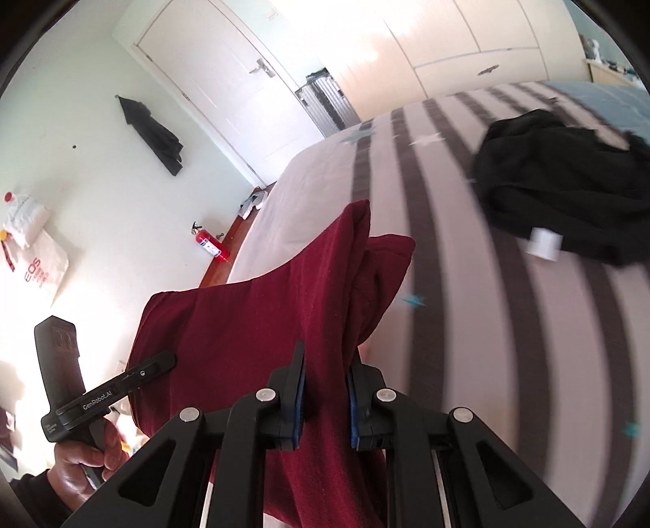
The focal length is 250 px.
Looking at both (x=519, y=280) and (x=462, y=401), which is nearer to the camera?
(x=462, y=401)

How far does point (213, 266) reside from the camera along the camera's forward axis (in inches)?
69.52

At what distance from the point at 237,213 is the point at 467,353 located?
218.2 centimetres

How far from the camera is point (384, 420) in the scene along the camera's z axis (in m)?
0.068

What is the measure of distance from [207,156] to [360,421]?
2316mm

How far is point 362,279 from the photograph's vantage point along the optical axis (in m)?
0.112

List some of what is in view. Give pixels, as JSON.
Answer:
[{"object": "black garment", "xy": [569, 182]}]

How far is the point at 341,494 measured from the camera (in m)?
0.071

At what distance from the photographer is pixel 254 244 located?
0.543 m

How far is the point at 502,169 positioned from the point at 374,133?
435 millimetres

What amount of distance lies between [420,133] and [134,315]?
165.6cm

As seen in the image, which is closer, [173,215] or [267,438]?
[267,438]

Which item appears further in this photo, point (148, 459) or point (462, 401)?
point (462, 401)

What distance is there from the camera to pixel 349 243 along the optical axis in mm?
115

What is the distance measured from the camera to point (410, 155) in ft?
1.361

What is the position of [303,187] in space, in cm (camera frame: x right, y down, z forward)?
(-5.4, -23.1, 57.7)

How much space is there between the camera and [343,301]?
10.2 cm

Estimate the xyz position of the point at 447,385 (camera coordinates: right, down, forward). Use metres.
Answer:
(0.105, 0.088, 0.187)
